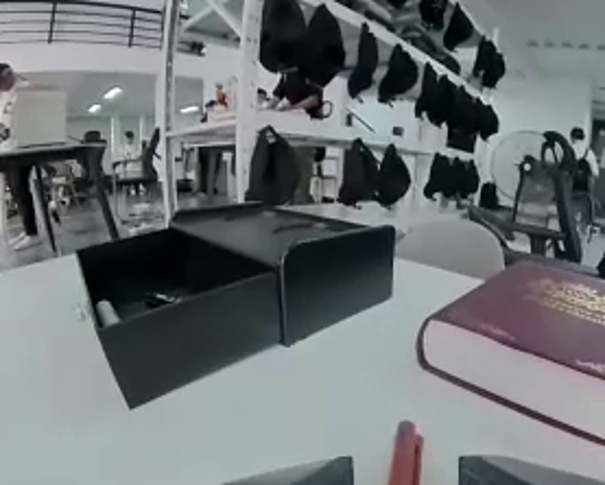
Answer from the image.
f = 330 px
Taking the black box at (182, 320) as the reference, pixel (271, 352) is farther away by 1.7 inches.
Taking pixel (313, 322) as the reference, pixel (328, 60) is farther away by 28.0 inches.
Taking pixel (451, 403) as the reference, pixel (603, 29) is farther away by 90.5 inches.
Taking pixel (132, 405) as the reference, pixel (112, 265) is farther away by 7.2 inches.
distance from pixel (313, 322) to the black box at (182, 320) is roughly 4.2 inches
